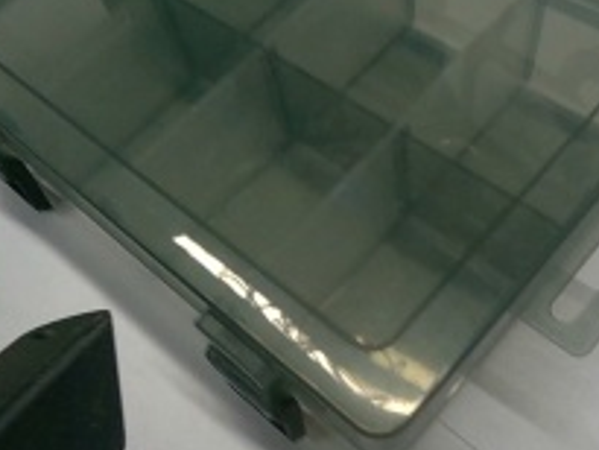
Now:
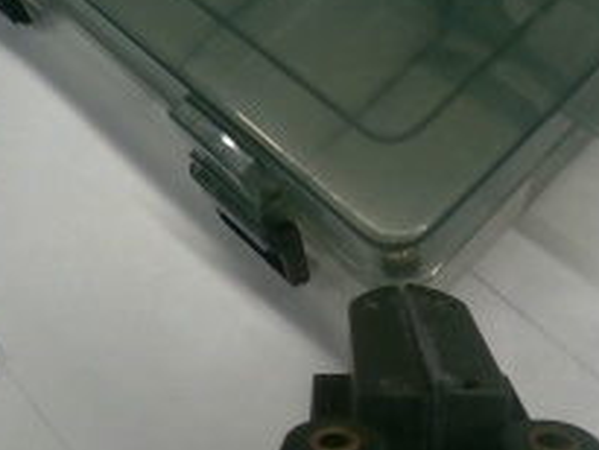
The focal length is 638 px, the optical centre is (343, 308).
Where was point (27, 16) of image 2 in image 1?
[48, 202]
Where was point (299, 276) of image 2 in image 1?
[298, 433]
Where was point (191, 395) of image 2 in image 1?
out of view
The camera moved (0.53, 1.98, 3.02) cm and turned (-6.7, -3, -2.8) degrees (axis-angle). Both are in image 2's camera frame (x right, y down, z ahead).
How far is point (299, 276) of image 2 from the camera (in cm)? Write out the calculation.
In image 1: (298, 433)
Lens distortion: small
Without the rotation = (298, 433) rotated by (6.7, 3, 2.8) degrees = (328, 355)
Disparity in y = 355 − 276 = 79 px
Pixels from centre = 355 − 308 = 47 px
Depth = (focal length × move down − pixels from centre × move ahead) ÷ disparity = (638 × 1.98 − 47 × 3.02) ÷ 79 = (1263.24 − 141.94) ÷ 79 = 1121.3 ÷ 79 = 14.2 cm
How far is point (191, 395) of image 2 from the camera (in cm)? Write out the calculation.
In image 1: out of view, so can't triangulate
Estimated depth ≈ 14.5 cm
